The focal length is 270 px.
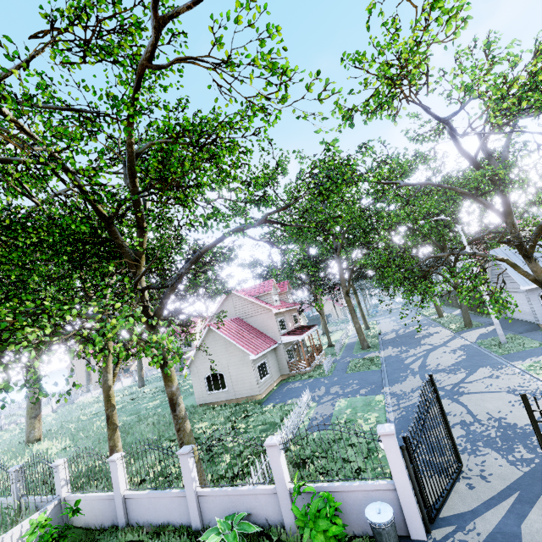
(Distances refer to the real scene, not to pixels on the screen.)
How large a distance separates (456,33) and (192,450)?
45.7ft

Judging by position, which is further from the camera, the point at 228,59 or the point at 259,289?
the point at 259,289

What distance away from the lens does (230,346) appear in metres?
22.0

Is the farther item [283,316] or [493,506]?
[283,316]

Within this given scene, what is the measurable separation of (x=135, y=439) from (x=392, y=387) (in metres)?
17.3

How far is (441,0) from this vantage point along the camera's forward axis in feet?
19.6

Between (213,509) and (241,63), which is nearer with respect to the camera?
(241,63)

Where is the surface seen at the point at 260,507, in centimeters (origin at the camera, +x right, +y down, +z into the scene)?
(-32, 712, 816)

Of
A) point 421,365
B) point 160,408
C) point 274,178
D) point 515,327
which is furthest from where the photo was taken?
point 274,178

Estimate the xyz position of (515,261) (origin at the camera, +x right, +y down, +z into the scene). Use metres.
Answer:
(19.75, -0.79, 21.91)

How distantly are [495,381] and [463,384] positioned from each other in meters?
1.43

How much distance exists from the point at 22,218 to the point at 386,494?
48.1 ft

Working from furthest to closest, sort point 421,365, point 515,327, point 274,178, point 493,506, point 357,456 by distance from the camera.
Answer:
point 274,178
point 515,327
point 421,365
point 357,456
point 493,506

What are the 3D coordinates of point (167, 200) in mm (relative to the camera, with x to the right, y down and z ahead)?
(-3774, -2573, 9859)

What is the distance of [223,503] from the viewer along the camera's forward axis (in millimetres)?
8586

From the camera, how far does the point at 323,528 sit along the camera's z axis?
20.0ft

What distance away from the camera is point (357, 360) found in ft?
82.5

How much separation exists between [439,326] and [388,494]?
29.7 m

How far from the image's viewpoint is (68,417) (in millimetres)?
34812

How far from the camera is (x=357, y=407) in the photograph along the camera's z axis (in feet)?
49.2

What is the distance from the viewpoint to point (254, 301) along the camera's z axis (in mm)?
26609

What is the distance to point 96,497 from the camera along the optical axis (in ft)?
34.3

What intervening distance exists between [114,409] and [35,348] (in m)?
7.74
